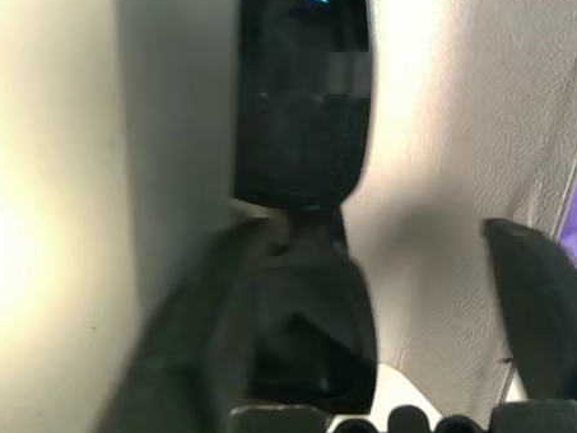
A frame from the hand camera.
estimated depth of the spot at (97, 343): 5.8 inches
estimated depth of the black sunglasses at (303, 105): 4.5 inches
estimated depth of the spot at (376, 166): 6.1 inches
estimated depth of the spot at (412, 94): 5.8 inches
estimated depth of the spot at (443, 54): 5.5 inches
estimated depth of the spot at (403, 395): 8.3 inches
